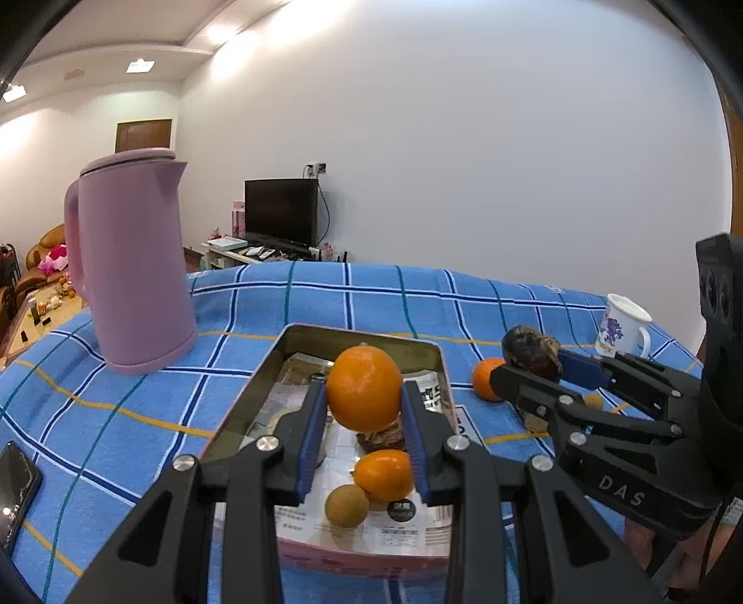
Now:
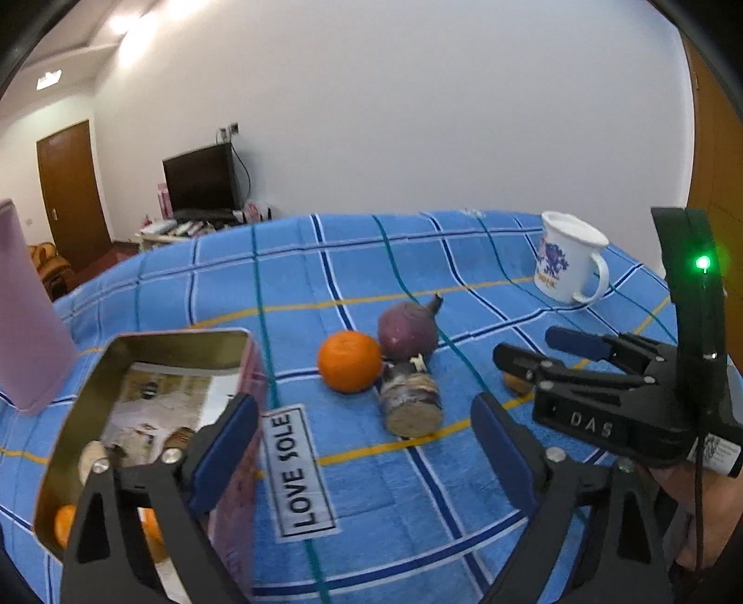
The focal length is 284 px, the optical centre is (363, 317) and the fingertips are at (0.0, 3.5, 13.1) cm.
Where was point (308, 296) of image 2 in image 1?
[447, 332]
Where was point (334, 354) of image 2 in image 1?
[490, 371]
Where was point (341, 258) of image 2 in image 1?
[468, 308]
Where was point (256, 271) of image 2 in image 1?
[404, 304]
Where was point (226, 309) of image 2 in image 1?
[383, 328]
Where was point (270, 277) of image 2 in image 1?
[416, 311]
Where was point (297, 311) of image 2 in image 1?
[441, 342]
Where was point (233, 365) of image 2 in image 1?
[415, 371]
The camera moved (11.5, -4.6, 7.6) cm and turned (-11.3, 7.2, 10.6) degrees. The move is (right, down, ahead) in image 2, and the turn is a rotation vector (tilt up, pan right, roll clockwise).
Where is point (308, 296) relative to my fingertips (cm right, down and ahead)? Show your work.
Same point in image 1: (447, 332)
Lens distortion: small
With the camera's turn undone = (447, 332) rotated by (11.3, -7.2, -10.6) degrees = (407, 264)
Parallax in x = 407 − 308 = 99 px
Pixels from centre = 407 − 363 = 44 px
Depth = (focal length × move right − pixels from centre × move ahead) / parallax = (284 × 11.5 − 44 × 7.6) / 99 = (3266 − 334.4) / 99 = 2931.6 / 99 = 29.6 cm
Right of the camera ≈ -5.9 cm
Down from the camera ≈ -2.3 cm
From the fingertips = (right, down, depth) − fingertips = (-5.9, -2.3, 29.6) − (0.0, 3.5, 13.1) = (-5.9, -5.8, 16.5) cm
Would the fingertips close on that exact spot? no
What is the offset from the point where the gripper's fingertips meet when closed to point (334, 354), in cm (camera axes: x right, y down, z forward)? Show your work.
Same point in image 1: (490, 371)
Lens distortion: too large to triangulate
Depth ≈ 19.6 cm
Right of the camera = (x − centre x) × depth / focal length = (334 − 363) × 19.6 / 284 = -2.0 cm
Down from the camera = (y − centre y) × depth / focal length = (354 − 317) × 19.6 / 284 = 2.6 cm
From the fingertips = (right, down, depth) − fingertips = (-2.0, 2.6, 19.6) − (0.0, 3.5, 13.1) = (-2.0, -0.9, 6.5) cm
Would the fingertips close on that exact spot? no
